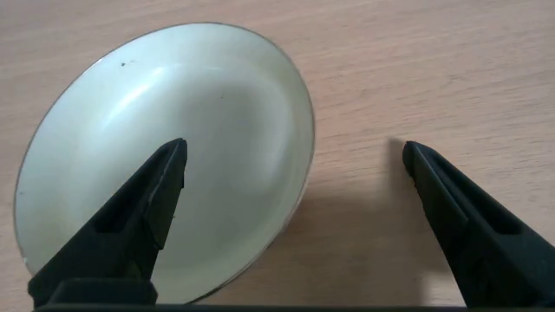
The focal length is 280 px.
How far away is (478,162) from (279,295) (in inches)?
4.69

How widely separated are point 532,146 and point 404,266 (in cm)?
8.9

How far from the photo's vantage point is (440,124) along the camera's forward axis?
0.149m

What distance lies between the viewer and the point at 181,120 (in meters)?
0.176

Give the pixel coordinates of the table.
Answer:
(434, 52)

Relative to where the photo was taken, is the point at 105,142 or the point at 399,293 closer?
the point at 399,293

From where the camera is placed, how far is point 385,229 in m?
0.138

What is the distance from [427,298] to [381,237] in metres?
0.031

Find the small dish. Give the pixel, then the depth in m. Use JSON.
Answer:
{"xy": [199, 113], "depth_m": 0.172}

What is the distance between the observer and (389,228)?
0.452ft

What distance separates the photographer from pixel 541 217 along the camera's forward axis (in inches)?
5.04

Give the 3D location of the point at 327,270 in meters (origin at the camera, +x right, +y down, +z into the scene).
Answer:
(0.024, 0.056, 0.135)

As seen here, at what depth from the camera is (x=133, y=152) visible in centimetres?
17.4

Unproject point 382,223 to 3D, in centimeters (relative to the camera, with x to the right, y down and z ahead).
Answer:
(5.2, 3.4, 13.9)

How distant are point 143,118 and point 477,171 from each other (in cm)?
19.1

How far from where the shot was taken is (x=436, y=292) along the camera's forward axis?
4.84 inches

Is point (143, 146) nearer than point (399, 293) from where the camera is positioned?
No

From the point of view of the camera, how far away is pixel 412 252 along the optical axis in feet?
0.432
